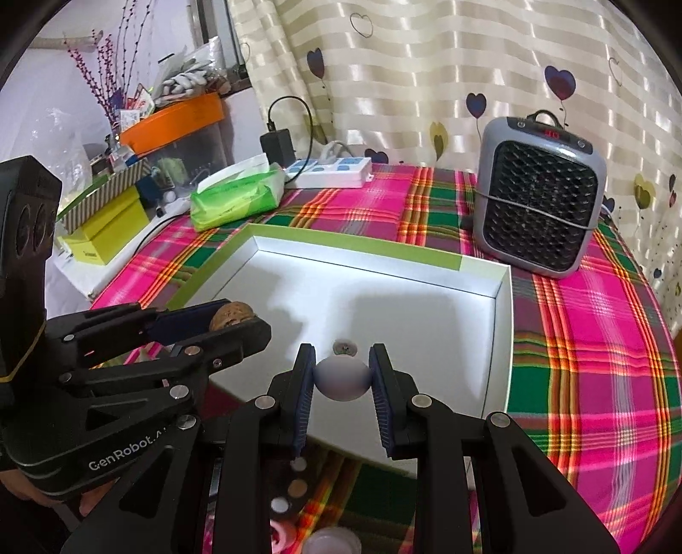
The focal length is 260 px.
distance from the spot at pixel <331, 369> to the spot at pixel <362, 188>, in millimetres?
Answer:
approximately 312 millimetres
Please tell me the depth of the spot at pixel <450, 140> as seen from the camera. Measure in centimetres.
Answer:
approximately 36.6 centimetres
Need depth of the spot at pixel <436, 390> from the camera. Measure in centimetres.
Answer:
approximately 14.4 centimetres
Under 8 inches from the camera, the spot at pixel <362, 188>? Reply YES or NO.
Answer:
NO
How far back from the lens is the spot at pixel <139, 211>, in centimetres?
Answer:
approximately 40.9 centimetres
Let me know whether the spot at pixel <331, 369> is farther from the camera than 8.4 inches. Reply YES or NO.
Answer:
NO
